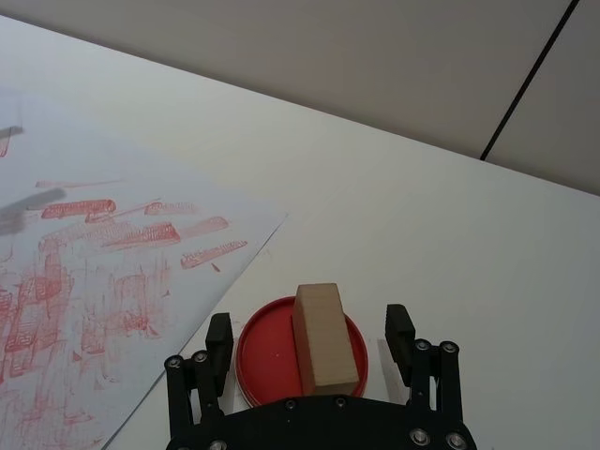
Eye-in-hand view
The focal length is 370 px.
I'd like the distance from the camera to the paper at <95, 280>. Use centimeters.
19.8
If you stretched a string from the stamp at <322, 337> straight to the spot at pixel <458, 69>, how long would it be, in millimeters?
273
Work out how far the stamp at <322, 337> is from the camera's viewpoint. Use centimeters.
15.1
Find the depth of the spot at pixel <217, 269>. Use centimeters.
21.5
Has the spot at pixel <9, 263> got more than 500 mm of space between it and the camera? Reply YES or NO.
NO
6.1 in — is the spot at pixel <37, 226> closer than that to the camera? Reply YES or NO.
NO
